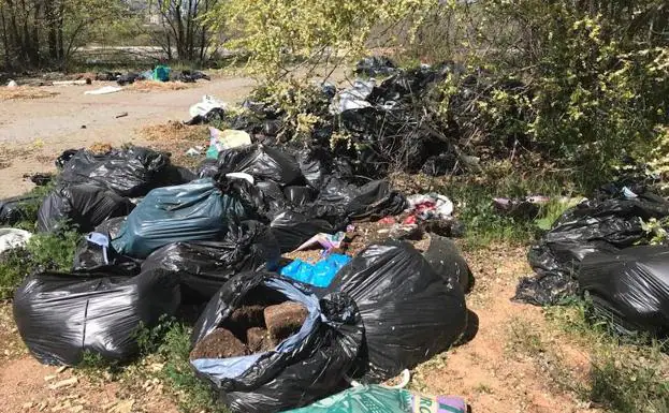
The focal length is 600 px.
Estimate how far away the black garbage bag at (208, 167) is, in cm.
518.0
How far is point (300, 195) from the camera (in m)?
4.805
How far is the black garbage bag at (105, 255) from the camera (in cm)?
351.6
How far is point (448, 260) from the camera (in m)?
3.488
